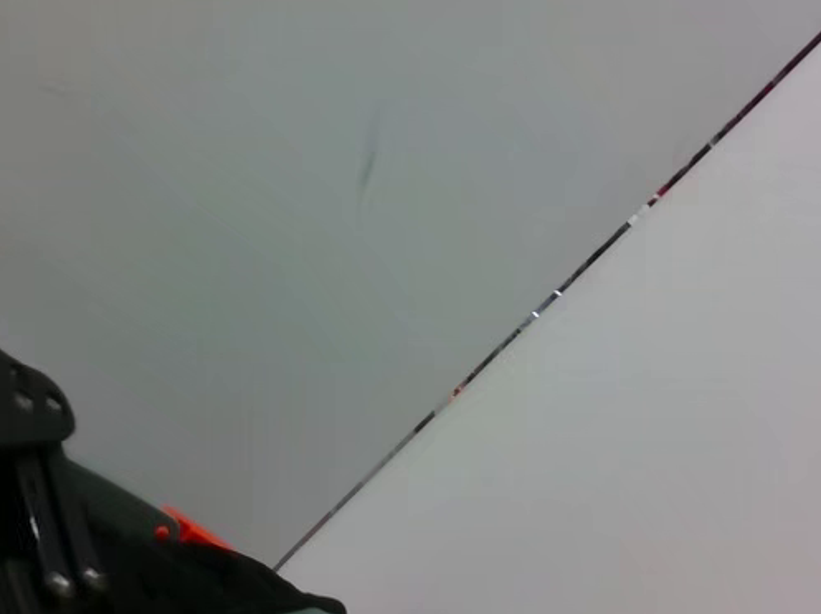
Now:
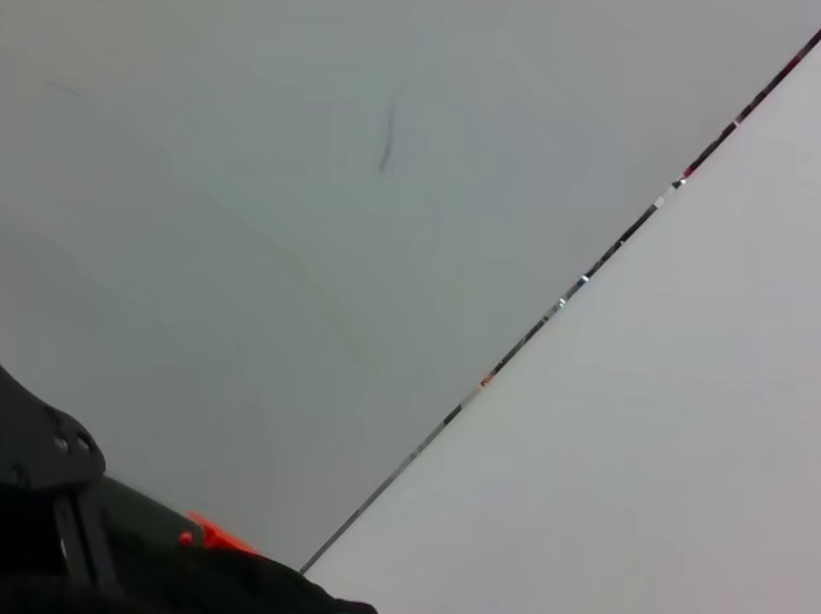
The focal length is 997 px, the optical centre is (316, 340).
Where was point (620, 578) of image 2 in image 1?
[580, 582]
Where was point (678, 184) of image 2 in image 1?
[653, 201]
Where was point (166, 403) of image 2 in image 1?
[147, 399]
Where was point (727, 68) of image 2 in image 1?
[702, 94]
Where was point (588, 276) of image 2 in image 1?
[561, 291]
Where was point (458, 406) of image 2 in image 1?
[431, 414]
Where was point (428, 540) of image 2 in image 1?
[399, 541]
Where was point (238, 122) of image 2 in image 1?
[227, 128]
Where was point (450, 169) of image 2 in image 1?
[431, 181]
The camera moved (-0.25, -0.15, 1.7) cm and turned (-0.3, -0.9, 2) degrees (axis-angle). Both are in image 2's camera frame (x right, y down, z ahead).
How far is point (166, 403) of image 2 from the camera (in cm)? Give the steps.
In image 1: (147, 399)
Lens distortion: small
Without the rotation = (147, 399) rotated by (0.3, 0.9, -2) degrees = (165, 399)
Shift in y = 399 - 403 = -4 px, too small to triangulate
Depth by eye: about 65.9 cm
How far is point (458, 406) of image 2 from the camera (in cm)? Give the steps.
In image 1: (431, 414)
Lens distortion: small
Without the rotation = (431, 414) rotated by (0.3, 0.9, -2) degrees = (449, 405)
Shift in x = 449 - 458 = -9 px, too small to triangulate
Depth by eye: about 70.1 cm
